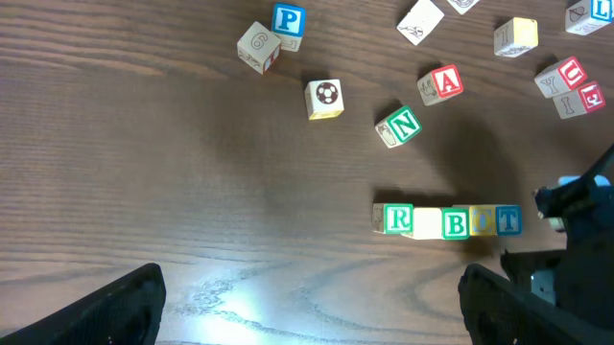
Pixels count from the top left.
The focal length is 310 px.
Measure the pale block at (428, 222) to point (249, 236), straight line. 174 millimeters
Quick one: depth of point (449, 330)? 331 millimeters
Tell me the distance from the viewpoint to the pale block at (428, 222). 301 millimeters
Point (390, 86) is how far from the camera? 340 millimeters
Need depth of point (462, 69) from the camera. 356 millimeters
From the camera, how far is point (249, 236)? 304 millimeters
